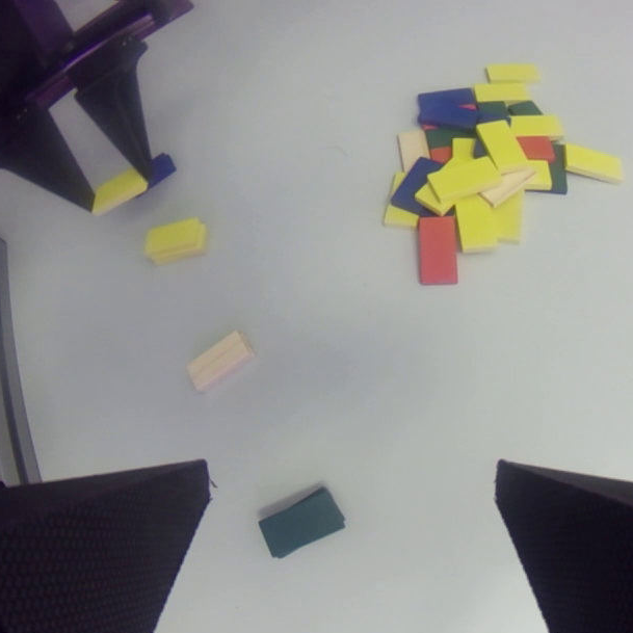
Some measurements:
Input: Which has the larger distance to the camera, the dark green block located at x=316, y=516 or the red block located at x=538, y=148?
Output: the red block
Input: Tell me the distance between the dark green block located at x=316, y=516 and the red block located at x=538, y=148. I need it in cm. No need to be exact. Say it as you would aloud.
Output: twenty-seven centimetres
